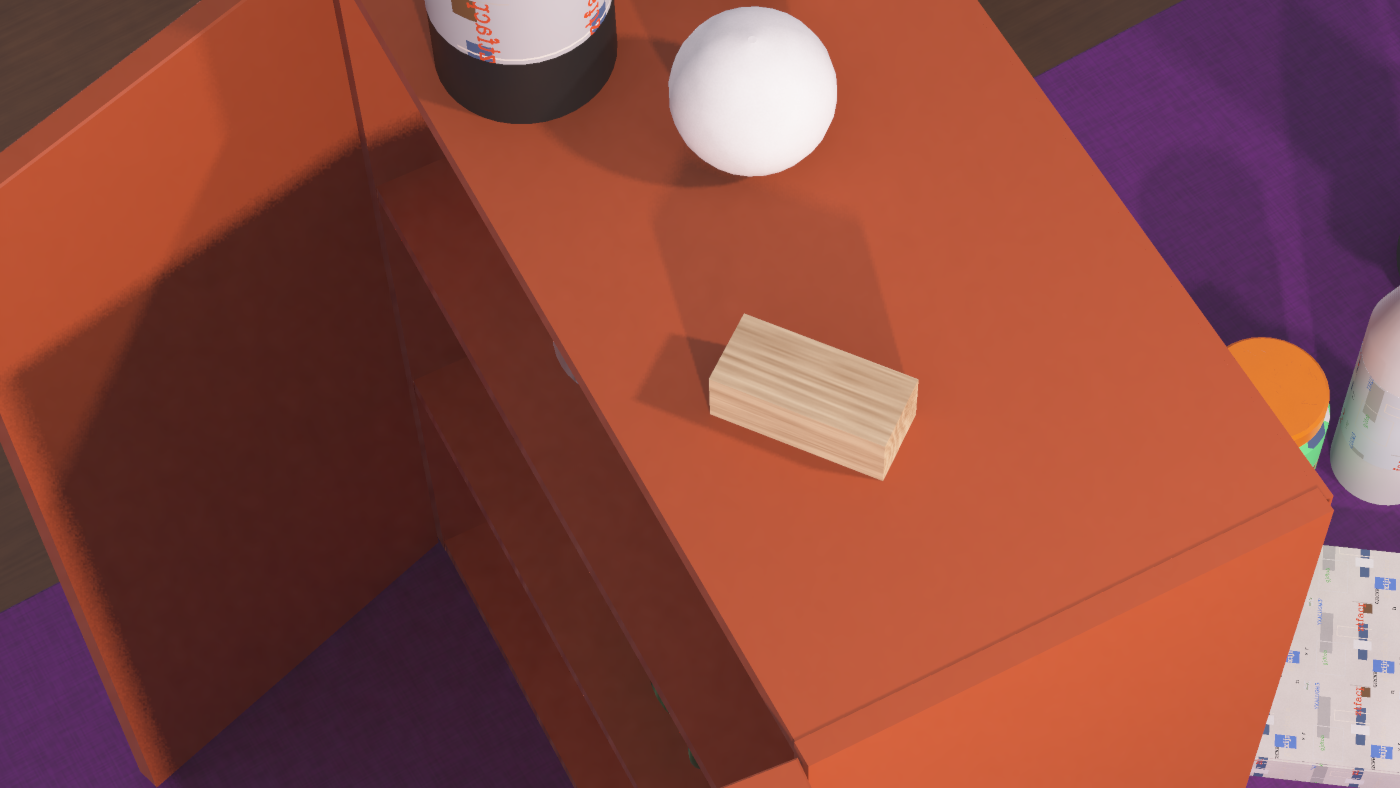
Which is closest to the camera between point x=668, y=501 and point x=633, y=482? Reply in plain English.

Of the two, point x=668, y=501 and point x=633, y=482, the one nearest the camera is point x=668, y=501.

I want to know how far the ball at x=752, y=91 is from the camera. Reply in plain English.

The ball at x=752, y=91 is at a depth of 120 cm.

How far into the scene is the block at x=813, y=396, counting from the camera? Reply in plain English.

The block at x=813, y=396 is at a depth of 117 cm.

does point x=439, y=321 exceed 200 cm in distance from the camera
Return a boolean.

false

Depth-wise, point x=390, y=81 or point x=832, y=413: which comes first? Reply in plain English.

Of point x=390, y=81 and point x=832, y=413, the camera is closer to point x=832, y=413.

